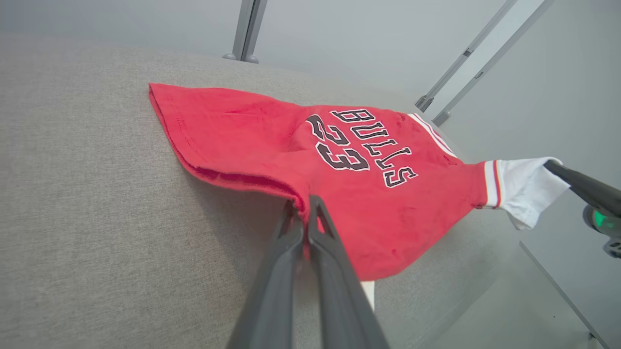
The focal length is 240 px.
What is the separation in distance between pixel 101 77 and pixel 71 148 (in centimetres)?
11.7

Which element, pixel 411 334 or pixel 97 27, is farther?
pixel 97 27

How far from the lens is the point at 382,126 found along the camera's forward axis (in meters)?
0.37

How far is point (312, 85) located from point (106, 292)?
1.473ft

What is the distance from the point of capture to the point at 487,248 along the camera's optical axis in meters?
0.38

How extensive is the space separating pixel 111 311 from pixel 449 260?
0.37 metres

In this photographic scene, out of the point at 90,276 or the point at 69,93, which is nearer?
the point at 90,276

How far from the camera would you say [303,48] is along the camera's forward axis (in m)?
0.75

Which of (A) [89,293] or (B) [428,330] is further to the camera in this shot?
(B) [428,330]

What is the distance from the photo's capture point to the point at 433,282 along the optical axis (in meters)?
0.29

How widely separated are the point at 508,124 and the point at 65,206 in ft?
3.62

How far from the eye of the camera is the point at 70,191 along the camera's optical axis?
17.0cm

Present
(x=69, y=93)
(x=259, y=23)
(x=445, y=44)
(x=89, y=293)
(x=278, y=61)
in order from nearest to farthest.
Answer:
(x=89, y=293) < (x=69, y=93) < (x=259, y=23) < (x=278, y=61) < (x=445, y=44)

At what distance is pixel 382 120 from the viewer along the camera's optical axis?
1.230ft

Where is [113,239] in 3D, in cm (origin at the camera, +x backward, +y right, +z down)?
(-16.5, -14.0, 3.9)

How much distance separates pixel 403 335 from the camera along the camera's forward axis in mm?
228

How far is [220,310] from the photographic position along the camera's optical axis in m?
0.17

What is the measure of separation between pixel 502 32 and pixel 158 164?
3.689 feet

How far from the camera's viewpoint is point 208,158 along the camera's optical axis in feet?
0.74

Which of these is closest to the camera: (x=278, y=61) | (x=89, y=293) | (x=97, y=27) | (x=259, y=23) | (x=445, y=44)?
(x=89, y=293)

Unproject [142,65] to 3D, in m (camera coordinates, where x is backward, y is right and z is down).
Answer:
(-0.302, -0.217, -0.157)

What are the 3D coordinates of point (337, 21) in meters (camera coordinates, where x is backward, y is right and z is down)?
(-0.725, 0.087, -0.509)

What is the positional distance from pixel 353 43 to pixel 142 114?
2.548 ft
